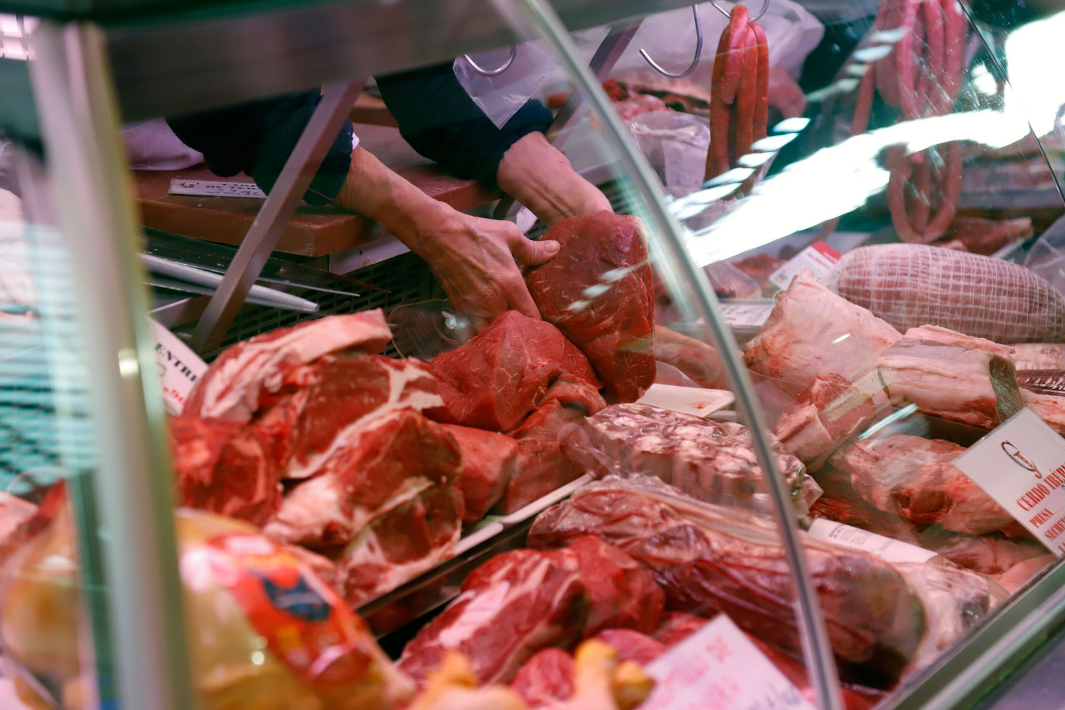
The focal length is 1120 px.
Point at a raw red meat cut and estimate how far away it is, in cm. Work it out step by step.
Location: (746, 569)
Endpoints: (555, 505), (919, 636)
Size in the image = sqrt((919 - 555)**2 + (636 - 505)**2) = 387 px
True size ~ 35.4 cm
Distance from the camera = focal length * true size / size in the image = 1120 * 35.4 / 387 = 102.4 cm
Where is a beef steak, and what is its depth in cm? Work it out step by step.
Location: (601, 298)
Endpoints: (580, 214), (631, 400)
Size in the image = sqrt((631 - 580)**2 + (400 - 214)**2) = 193 px
True size ~ 23.4 cm
Distance from the camera = focal length * true size / size in the image = 1120 * 23.4 / 193 = 135.8 cm
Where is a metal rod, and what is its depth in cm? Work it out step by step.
Location: (275, 213)
Endpoints: (198, 352), (351, 81)
Size in the image = sqrt((351 - 198)**2 + (352 - 81)**2) = 311 px
True size ~ 29.7 cm
Distance from the camera = focal length * true size / size in the image = 1120 * 29.7 / 311 = 107.0 cm
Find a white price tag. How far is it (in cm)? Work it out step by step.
Location: (719, 674)
Endpoints: (648, 667), (797, 688)
Size in the image = sqrt((797 - 648)**2 + (688 - 667)**2) = 150 px
True size ~ 12.1 cm
Distance from the camera = focal length * true size / size in the image = 1120 * 12.1 / 150 = 90.3 cm
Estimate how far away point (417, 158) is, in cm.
138.7
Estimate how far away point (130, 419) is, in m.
0.689
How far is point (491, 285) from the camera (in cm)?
134.0
